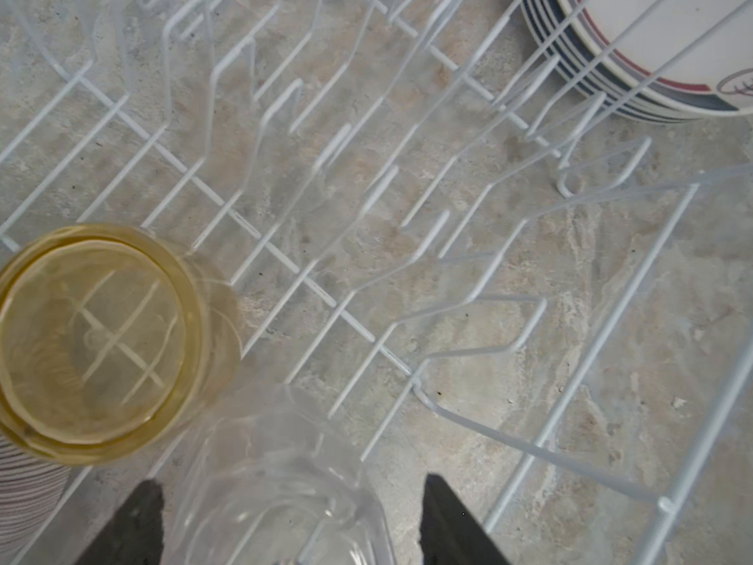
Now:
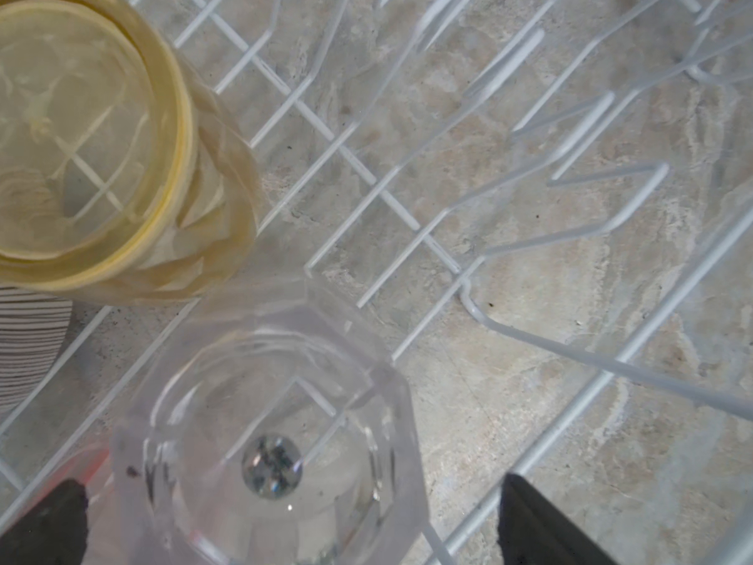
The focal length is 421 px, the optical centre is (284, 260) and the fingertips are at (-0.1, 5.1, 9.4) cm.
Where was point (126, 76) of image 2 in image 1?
[154, 286]
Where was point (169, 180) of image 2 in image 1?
[196, 362]
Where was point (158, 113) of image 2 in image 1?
[183, 313]
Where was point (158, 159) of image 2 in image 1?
[187, 347]
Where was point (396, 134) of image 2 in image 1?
[348, 257]
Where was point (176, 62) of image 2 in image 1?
[190, 273]
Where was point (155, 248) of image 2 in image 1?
[186, 413]
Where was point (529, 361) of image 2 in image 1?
[475, 439]
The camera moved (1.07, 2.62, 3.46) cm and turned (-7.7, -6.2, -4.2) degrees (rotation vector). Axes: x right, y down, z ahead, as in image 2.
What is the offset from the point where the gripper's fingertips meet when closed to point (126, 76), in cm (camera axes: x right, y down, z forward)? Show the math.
Match in image 1: (154, 286)
Lens distortion: small, but non-square pixels can throw off triangulation
Depth by eye ≈ 9.0 cm
Right of the camera ≈ -3.4 cm
Down from the camera ≈ -3.7 cm
Offset = (right, down, depth) - fingertips = (-3.4, -3.7, 9.0) - (-0.1, 5.1, 9.4) = (-3.3, -8.8, -0.4) cm
Between the fingers? no
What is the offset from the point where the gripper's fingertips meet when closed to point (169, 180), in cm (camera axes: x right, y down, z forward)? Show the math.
Match in image 1: (196, 362)
Lens distortion: small, but non-square pixels can throw off triangulation
Depth by eye ≈ 8.9 cm
Right of the camera = (x - centre x) * depth / focal length = (169 - 284) * 8.9 / 421 = -2.4 cm
Down from the camera = (y - centre y) * depth / focal length = (180 - 260) * 8.9 / 421 = -1.7 cm
Offset = (right, down, depth) - fingertips = (-2.4, -1.7, 8.9) - (-0.1, 5.1, 9.4) = (-2.3, -6.8, -0.5) cm
Between the fingers? no
